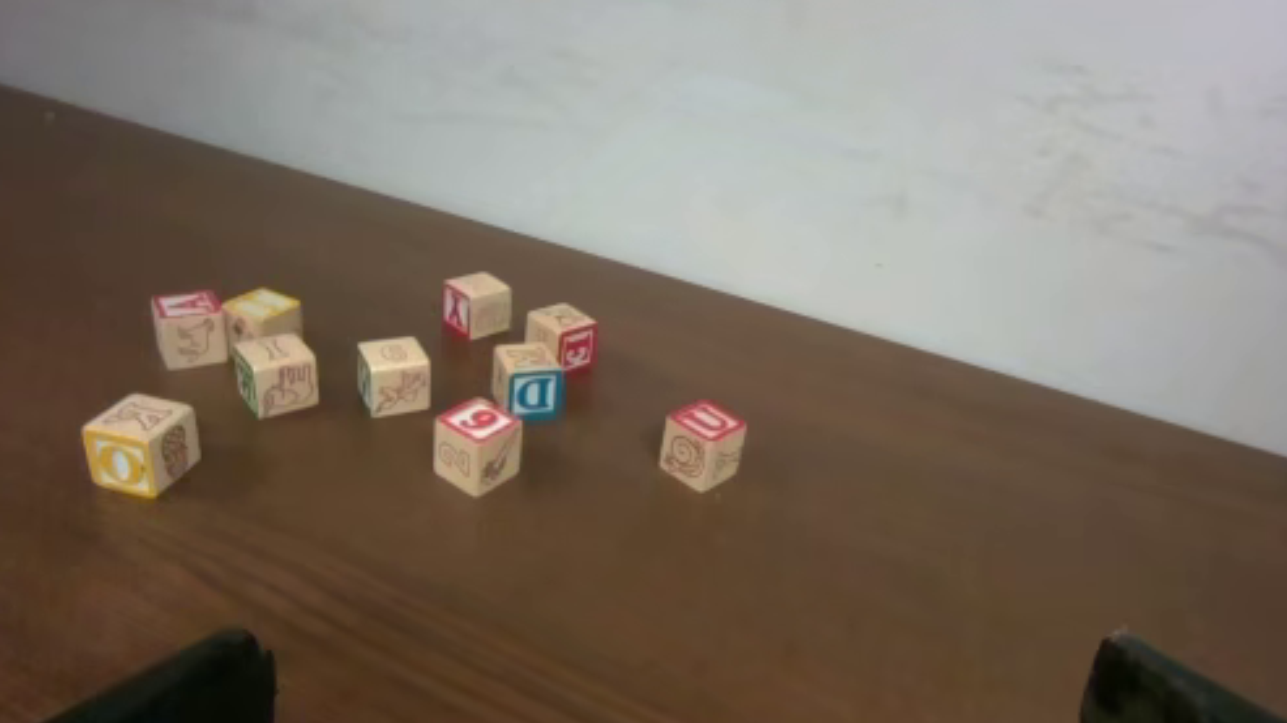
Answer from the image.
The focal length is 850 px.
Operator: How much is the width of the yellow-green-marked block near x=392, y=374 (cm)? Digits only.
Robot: 3.5
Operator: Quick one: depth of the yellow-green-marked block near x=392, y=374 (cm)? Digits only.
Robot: 43.2
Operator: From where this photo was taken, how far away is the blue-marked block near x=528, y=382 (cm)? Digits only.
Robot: 44.9
